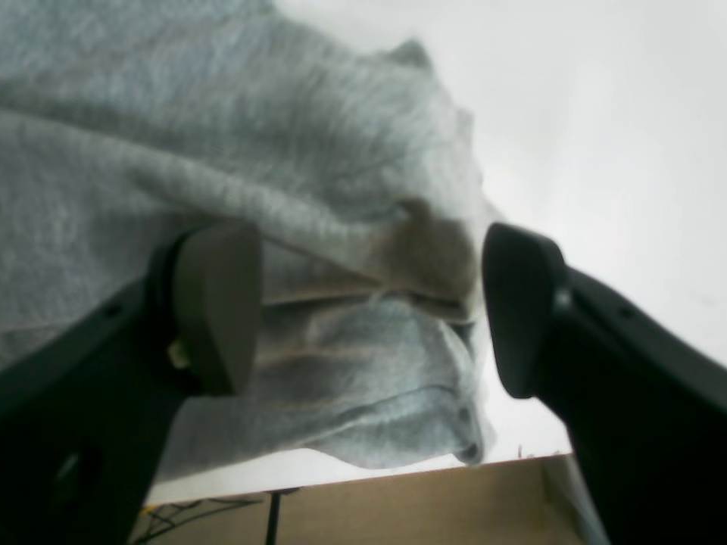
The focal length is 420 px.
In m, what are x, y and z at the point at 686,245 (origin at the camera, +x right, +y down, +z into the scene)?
(0.177, -0.015, 0.223)

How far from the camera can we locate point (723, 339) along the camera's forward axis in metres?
0.23

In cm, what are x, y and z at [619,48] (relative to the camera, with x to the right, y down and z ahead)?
(12.6, -11.0, 20.1)

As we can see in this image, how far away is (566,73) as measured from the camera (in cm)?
20.0

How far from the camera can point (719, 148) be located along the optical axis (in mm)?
216

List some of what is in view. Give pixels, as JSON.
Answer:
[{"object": "cardboard box", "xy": [375, 507]}]

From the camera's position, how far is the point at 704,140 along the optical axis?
21.4cm

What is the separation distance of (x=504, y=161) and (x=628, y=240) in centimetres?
8.3

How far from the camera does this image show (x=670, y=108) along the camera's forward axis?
0.686 ft

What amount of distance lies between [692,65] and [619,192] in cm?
7.2

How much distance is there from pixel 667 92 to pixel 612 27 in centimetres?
4.5

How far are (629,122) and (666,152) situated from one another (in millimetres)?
27

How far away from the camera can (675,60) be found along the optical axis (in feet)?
0.67

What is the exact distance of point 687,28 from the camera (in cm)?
20.1

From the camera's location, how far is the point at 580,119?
0.20 metres
